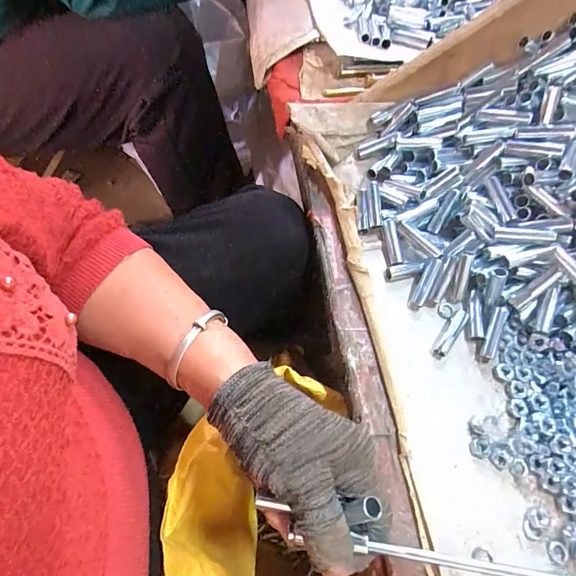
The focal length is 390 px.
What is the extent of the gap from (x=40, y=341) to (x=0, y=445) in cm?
5.3

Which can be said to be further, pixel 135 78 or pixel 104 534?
pixel 135 78

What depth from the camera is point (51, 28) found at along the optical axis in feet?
1.435

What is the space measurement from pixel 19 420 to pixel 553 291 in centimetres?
37.1

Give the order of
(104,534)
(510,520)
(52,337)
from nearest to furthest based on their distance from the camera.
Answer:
(52,337), (104,534), (510,520)

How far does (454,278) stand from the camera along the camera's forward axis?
1.117 ft

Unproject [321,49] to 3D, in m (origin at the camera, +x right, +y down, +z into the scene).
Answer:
(0.036, -0.258, 0.426)

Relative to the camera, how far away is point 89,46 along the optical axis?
0.456 m

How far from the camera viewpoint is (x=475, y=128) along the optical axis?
14.06 inches

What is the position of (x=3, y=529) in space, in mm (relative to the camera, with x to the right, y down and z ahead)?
(-129, 109, 174)

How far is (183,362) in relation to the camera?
0.879 ft

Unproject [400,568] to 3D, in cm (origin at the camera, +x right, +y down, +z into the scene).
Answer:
(7.6, 19.1, 27.0)

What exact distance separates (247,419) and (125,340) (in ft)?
0.380

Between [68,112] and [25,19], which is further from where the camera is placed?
[68,112]

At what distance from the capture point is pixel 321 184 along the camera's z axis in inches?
14.89

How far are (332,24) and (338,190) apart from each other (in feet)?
0.975

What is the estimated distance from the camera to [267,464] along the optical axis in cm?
22.3

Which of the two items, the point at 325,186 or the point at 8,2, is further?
the point at 8,2

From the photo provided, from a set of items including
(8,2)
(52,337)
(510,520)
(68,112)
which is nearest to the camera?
(52,337)

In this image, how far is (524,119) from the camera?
1.101 ft

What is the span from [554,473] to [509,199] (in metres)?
0.215

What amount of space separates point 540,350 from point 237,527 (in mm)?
335

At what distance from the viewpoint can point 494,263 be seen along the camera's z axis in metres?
0.330
